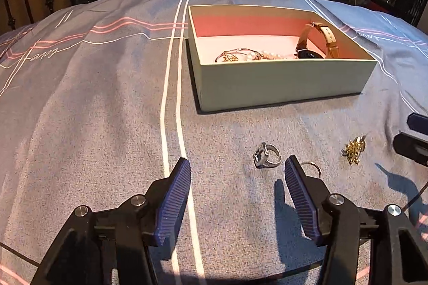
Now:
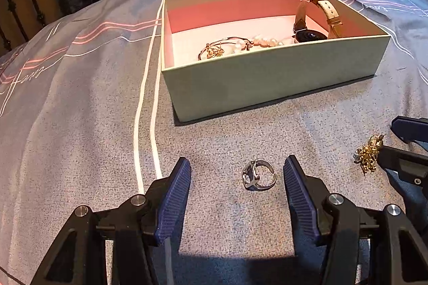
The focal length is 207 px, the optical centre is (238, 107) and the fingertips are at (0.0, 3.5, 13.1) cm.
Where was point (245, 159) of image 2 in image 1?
[256, 145]
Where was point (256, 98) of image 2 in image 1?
[265, 99]
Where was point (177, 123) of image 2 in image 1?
[199, 112]
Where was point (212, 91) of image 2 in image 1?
[230, 89]
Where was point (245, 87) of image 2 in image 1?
[259, 88]
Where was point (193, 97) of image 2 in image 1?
[214, 92]
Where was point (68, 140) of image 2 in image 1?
[91, 117]
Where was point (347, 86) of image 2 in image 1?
[337, 99]
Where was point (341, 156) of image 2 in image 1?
[331, 149]
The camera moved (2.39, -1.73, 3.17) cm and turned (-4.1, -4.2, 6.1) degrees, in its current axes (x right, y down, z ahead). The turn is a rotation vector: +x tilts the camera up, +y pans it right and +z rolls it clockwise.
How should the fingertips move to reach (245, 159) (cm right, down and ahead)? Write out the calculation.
Match in image 1: (256, 145)
Lens distortion: small
Corrected for the turn = (256, 145) rotated by (4.1, 4.2, -6.1) degrees = (274, 127)
Shift in y = 127 - 159 = -32 px
Pixels from centre = 127 - 107 = 20 px
Depth = (focal length * move down - pixels from centre * move ahead) / shift = (207 * (-1.73) - 20 * 3.17) / (-32) = (-358.11 - 63.4) / (-32) = -421.51 / (-32) = 13.2 cm
Right of the camera = (x - centre x) * depth / focal length = (245 - 238) * 13.2 / 207 = 0.4 cm
Down from the camera = (y - centre y) * depth / focal length = (159 - 107) * 13.2 / 207 = 3.3 cm
From the fingertips = (right, down, depth) - fingertips = (0.4, 3.3, 13.2) - (0.0, 3.5, 13.1) = (0.4, -0.2, 0.1) cm
Between the fingers? yes
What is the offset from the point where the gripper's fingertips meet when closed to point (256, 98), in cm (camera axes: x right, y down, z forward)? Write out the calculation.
Match in image 1: (265, 99)
Lens distortion: small
Corrected for the turn = (265, 99) rotated by (4.1, 4.2, -6.1) degrees = (279, 80)
Shift in x = 279 - 256 = 23 px
Pixels from centre = 279 - 238 = 41 px
Depth = (focal length * move right - pixels from centre * move ahead) / shift = (207 * 2.39 - 41 * 3.17) / 23 = (494.73 - 129.97) / 23 = 364.76 / 23 = 15.9 cm
Right of the camera = (x - centre x) * depth / focal length = (256 - 238) * 15.9 / 207 = 1.4 cm
Down from the camera = (y - centre y) * depth / focal length = (98 - 107) * 15.9 / 207 = -0.7 cm
From the fingertips = (right, down, depth) - fingertips = (1.4, -0.7, 15.9) - (0.0, 3.5, 13.1) = (1.4, -4.2, 2.8) cm
Between the fingers? no
